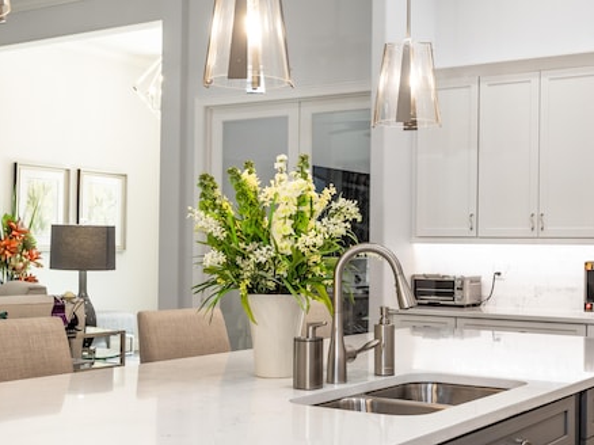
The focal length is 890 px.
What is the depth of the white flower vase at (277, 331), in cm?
231.1
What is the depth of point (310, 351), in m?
2.15
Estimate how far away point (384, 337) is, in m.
2.44
